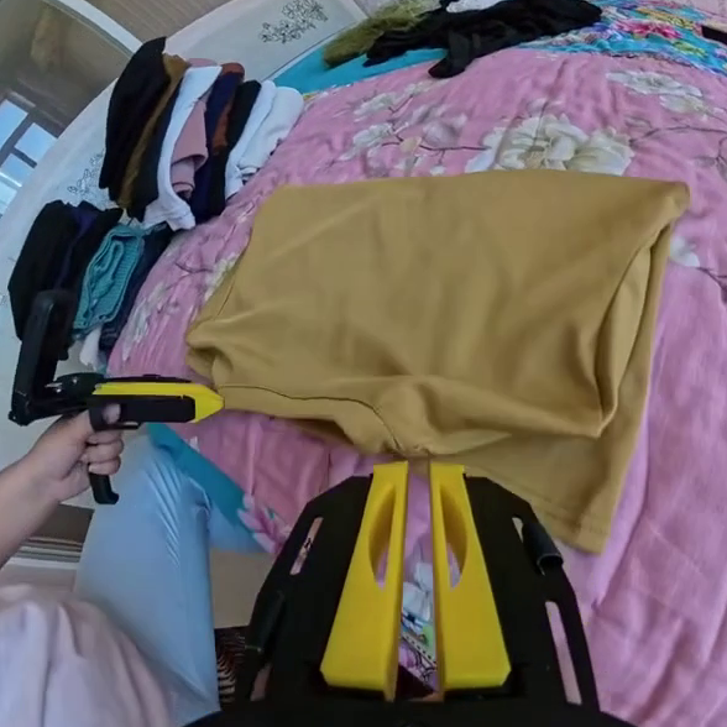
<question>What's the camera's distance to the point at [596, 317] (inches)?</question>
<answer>7.6 inches.</answer>
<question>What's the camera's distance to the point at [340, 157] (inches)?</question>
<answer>20.4 inches.</answer>
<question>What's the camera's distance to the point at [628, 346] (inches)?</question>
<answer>6.9 inches.</answer>
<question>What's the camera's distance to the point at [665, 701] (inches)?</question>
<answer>3.0 inches.</answer>
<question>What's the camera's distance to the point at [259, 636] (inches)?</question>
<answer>2.2 inches.</answer>
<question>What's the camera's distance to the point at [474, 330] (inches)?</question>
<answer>9.7 inches.</answer>
